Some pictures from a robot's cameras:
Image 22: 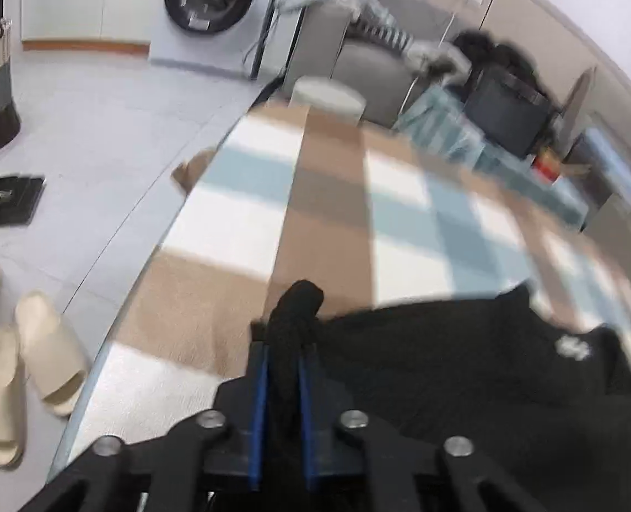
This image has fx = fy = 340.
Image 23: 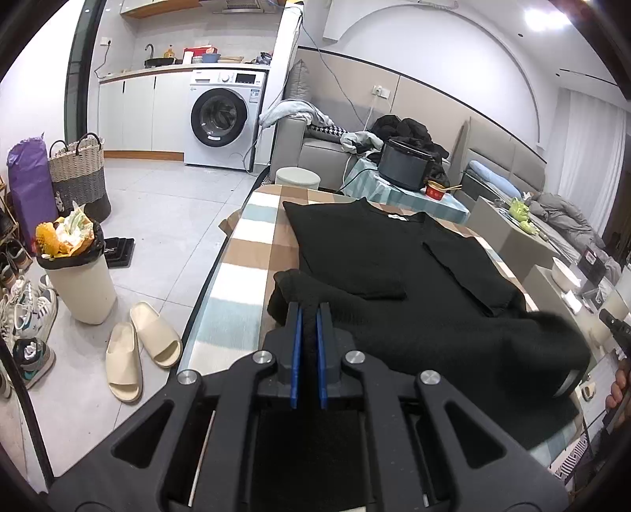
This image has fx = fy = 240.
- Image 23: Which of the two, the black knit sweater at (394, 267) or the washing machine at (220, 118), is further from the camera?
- The washing machine
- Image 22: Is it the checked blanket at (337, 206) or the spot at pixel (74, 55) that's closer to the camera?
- The checked blanket at (337, 206)
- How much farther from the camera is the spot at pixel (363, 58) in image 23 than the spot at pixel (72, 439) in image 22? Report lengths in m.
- 2.071 meters
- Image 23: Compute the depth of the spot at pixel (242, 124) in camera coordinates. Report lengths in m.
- 1.894 meters
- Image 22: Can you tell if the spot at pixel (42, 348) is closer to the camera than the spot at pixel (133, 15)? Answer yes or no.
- Yes
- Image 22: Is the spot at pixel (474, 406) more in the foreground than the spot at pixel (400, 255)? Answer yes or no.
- Yes
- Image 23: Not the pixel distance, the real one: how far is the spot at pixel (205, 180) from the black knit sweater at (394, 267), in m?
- 1.972 meters
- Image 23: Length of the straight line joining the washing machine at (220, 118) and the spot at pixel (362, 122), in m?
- 1.581 meters
